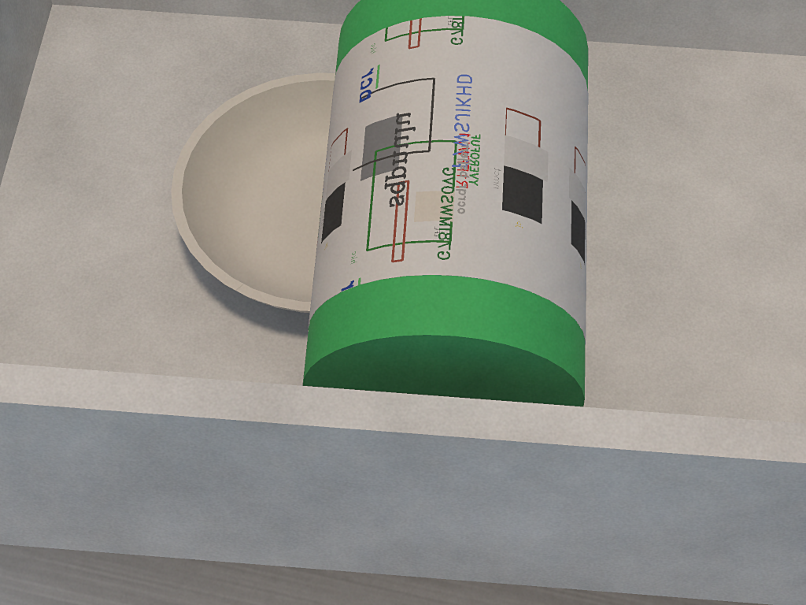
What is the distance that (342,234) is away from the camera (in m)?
0.36

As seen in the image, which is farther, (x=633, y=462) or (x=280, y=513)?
(x=280, y=513)

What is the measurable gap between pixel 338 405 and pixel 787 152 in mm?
202

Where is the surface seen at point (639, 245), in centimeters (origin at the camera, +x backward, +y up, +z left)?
(-44.6, 1.7, -7.0)

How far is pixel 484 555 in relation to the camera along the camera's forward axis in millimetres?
376

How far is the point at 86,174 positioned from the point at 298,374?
9.7 centimetres

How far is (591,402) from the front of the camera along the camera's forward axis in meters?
0.42

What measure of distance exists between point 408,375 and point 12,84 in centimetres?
18.1

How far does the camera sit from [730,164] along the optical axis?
464mm

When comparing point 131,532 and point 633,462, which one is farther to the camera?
point 131,532

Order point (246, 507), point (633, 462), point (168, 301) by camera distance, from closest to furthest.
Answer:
point (633, 462)
point (246, 507)
point (168, 301)

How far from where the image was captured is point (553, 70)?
0.38 m

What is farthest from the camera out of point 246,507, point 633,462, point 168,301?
point 168,301

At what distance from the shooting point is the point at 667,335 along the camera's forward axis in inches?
16.87

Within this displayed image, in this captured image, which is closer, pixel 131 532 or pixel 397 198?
pixel 397 198

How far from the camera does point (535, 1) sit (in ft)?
1.25

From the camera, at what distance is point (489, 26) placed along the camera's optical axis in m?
0.37

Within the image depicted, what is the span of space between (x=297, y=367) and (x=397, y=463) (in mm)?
88

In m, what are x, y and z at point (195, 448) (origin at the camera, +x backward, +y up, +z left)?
(-0.341, -0.033, 0.047)

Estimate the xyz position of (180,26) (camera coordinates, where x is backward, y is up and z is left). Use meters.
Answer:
(-0.492, 0.090, 0.072)

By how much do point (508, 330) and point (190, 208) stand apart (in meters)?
0.13

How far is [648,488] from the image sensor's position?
340 mm

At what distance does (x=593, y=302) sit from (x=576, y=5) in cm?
10.4
